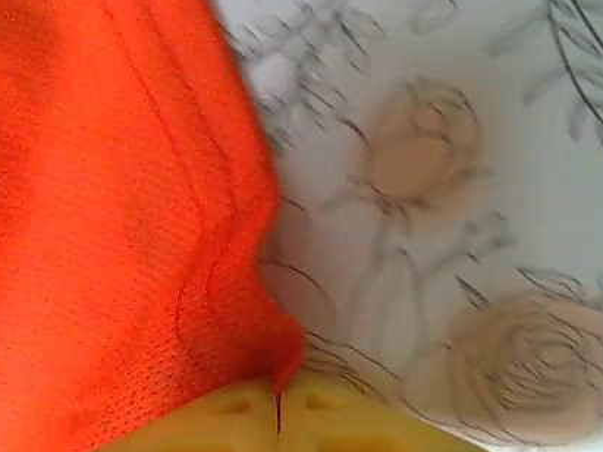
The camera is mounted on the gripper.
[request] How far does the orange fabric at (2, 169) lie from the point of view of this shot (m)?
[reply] 0.097m.
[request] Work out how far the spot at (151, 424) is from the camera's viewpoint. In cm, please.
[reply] Roughly 7.5cm.
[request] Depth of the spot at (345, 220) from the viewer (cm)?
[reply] Looks like 9.3cm.
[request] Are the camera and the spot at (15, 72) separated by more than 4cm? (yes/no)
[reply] Yes.
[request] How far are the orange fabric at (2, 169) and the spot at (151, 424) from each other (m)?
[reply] They're about 0.053m apart.
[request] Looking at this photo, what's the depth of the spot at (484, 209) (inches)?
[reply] That's 3.5in.
